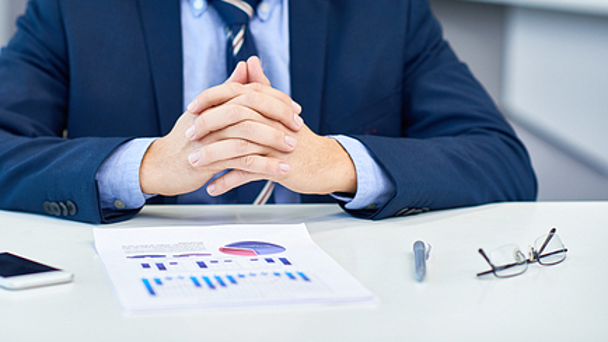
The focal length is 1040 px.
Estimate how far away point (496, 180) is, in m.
1.315
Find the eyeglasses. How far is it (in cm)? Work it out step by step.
Pixel: (519, 261)
Opposite edges: (477, 275), (563, 245)
Size in pixels = sqrt((563 - 477)^2 + (275 - 245)^2) = 91 px
Actual size ≈ 8.5 cm
Depth = focal length * actual size / size in pixels = 1040 * 8.5 / 91 = 97.1 cm
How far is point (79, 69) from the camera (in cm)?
148.1
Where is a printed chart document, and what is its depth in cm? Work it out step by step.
Pixel: (223, 267)
Opposite edges: (102, 261), (374, 297)
Size in pixels = sqrt((374 - 102)^2 + (297 - 261)^2) = 274 px
Actual size ≈ 24.9 cm
Depth = focal length * actual size / size in pixels = 1040 * 24.9 / 274 = 94.5 cm
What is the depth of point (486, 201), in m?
1.287
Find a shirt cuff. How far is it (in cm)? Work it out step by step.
Pixel: (366, 177)
Opposite edges: (350, 138), (376, 206)
Size in pixels = sqrt((376 - 350)^2 + (206 - 138)^2) = 73 px
Actual size ≈ 8.4 cm
Depth = focal length * actual size / size in pixels = 1040 * 8.4 / 73 = 119.7 cm
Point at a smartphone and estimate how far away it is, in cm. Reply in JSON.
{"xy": [7, 271], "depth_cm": 93.0}
